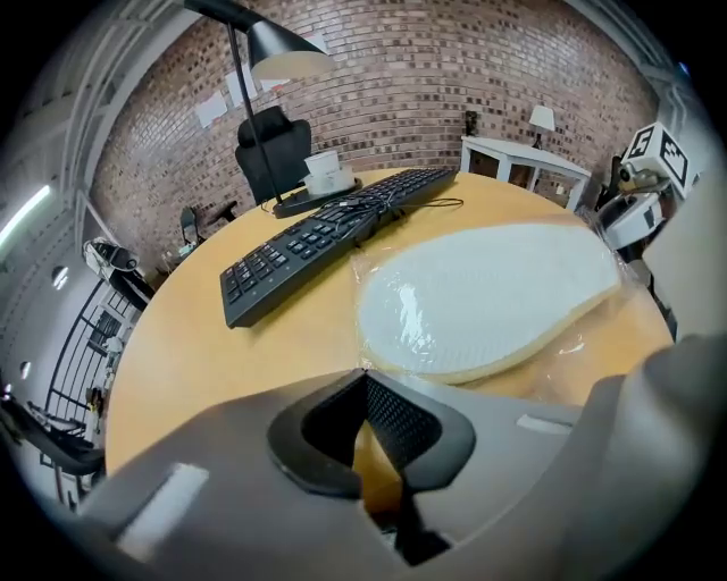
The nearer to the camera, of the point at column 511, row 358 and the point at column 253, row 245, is the point at column 511, row 358.
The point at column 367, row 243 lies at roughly 22 centimeters from the camera.
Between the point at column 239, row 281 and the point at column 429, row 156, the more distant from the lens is the point at column 429, row 156.
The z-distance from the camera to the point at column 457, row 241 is 16 centimeters.
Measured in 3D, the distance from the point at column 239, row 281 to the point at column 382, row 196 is 23 centimeters.
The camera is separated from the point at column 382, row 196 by 24 centimeters.
